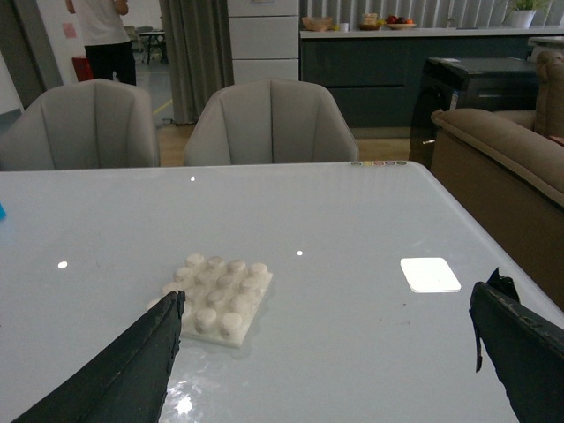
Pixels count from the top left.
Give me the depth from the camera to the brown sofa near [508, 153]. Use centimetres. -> approximately 112 cm
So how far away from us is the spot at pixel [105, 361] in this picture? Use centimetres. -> approximately 7 cm
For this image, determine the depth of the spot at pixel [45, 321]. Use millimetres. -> approximately 439 mm
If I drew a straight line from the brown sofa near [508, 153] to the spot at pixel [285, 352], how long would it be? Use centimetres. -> approximately 108 cm
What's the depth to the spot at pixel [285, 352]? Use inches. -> approximately 16 in
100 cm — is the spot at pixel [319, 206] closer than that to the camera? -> yes
